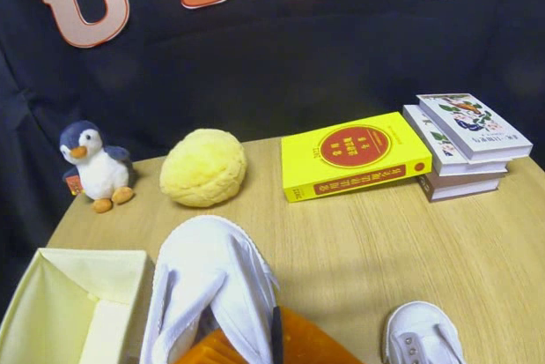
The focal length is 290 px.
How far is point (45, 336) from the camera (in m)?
0.240
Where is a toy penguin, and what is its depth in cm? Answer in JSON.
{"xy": [96, 165], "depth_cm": 51.9}
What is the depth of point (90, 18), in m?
0.506
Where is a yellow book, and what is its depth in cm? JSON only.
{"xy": [353, 153], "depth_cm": 46.7}
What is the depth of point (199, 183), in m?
0.466
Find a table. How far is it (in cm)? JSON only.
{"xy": [485, 259], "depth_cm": 30.9}
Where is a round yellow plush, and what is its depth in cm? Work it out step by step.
Location: (203, 167)
Opposite edges: (161, 168), (246, 168)
Apparent size = 246 - 161 = 85 px
Real size ≈ 14.8 cm
Depth = focal length * real size / apparent size = 290 * 14.8 / 85 = 50.5 cm
